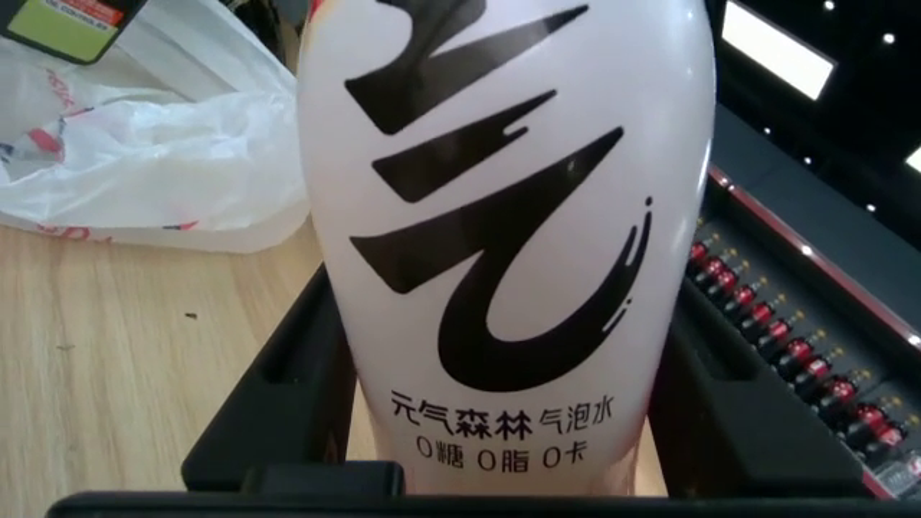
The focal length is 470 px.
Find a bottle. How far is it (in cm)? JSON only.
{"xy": [507, 115], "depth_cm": 5.8}
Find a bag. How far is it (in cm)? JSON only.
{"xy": [151, 156], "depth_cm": 18.9}
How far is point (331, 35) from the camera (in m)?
0.064
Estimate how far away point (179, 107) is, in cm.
28.6
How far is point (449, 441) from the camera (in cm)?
8.0
